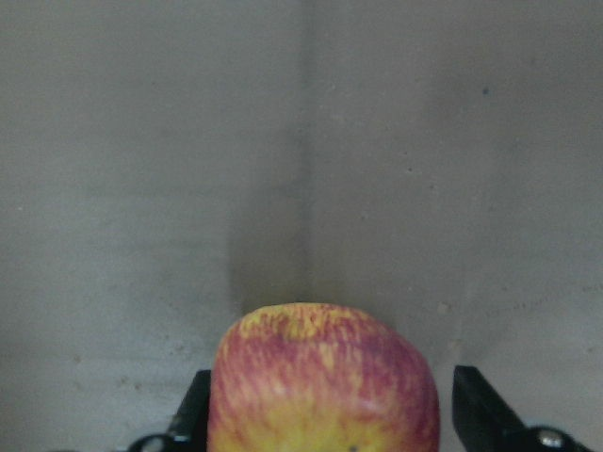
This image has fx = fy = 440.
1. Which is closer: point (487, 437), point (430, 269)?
Point (487, 437)
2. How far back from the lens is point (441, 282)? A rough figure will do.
0.15 metres
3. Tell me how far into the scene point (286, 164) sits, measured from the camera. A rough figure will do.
0.15 metres
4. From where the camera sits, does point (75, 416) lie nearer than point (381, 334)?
Nope
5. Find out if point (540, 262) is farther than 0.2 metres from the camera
Nope
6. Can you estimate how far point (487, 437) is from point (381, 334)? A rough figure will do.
0.04 metres
